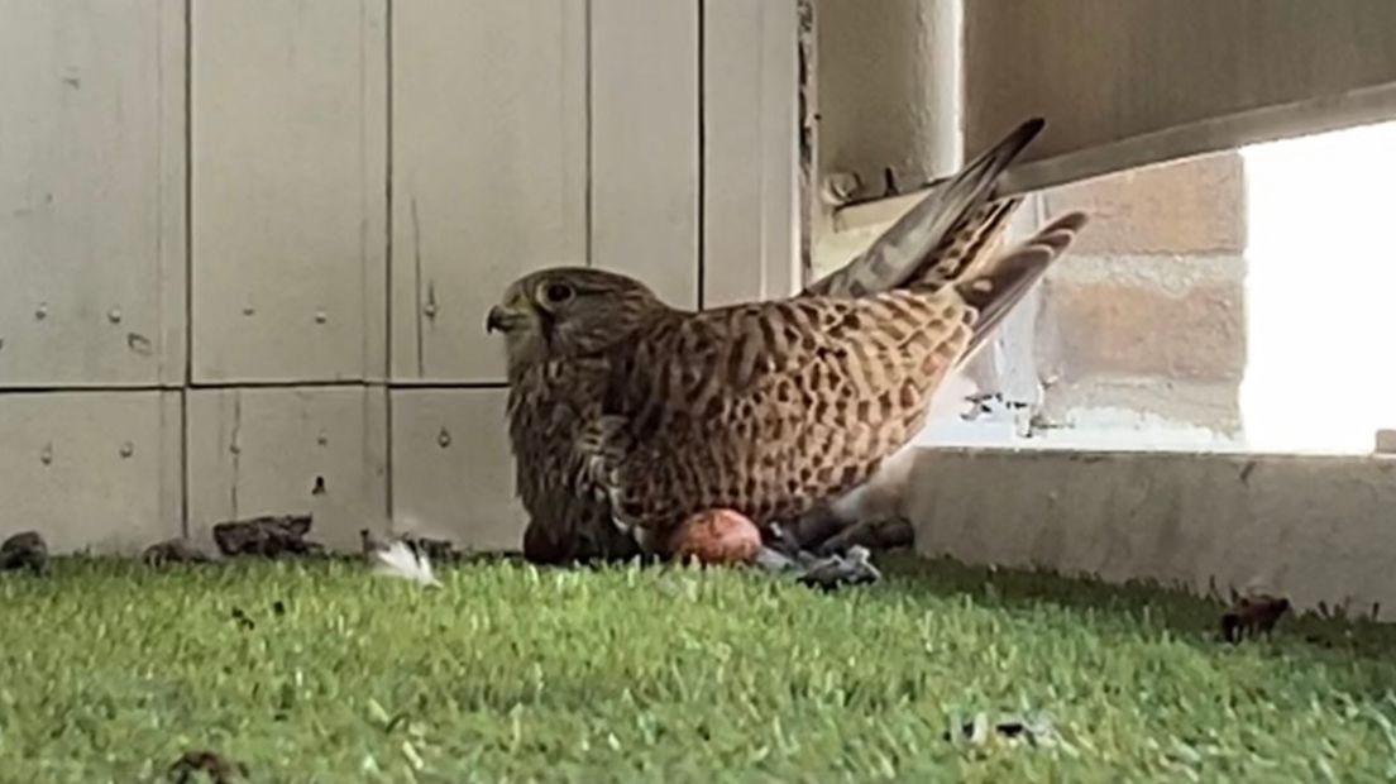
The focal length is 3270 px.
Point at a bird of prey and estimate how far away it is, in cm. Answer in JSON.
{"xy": [750, 376], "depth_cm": 134.3}
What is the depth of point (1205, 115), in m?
1.27
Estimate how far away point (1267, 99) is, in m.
1.23
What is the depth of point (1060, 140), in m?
1.40
